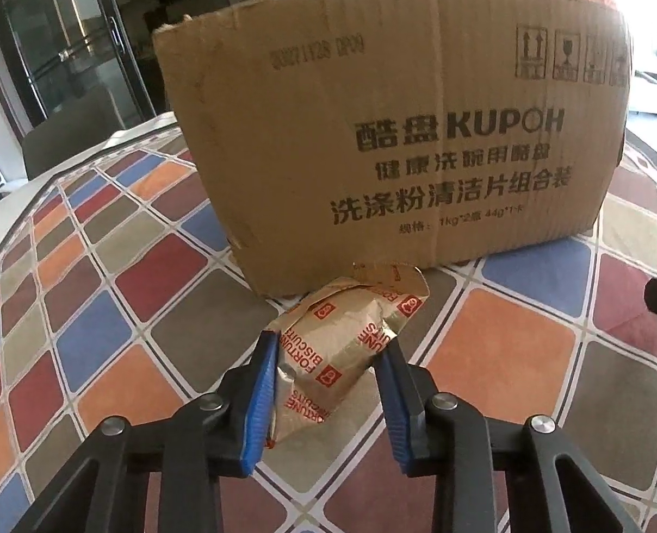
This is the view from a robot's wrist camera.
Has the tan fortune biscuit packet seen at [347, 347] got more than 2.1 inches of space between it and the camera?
yes
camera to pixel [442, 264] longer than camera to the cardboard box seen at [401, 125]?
yes
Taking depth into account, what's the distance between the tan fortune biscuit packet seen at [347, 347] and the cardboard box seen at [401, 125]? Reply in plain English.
The estimated distance from the cardboard box seen at [401, 125] to the tan fortune biscuit packet seen at [347, 347] is 3.3 inches.
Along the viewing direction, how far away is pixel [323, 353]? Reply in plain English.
Along the camera's viewing axis, pixel [323, 353] is 4.2 inches out.
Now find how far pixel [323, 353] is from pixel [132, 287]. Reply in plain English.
A string stretched from pixel [132, 287] to pixel [323, 353] would measure 7.3 inches.
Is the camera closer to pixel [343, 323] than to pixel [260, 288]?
yes
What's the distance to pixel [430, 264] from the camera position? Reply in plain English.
The estimated depth of pixel [430, 264] from the camera is 7.0 inches.
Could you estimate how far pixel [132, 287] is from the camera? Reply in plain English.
The distance between the lens and pixel [132, 287] is 8.7 inches.
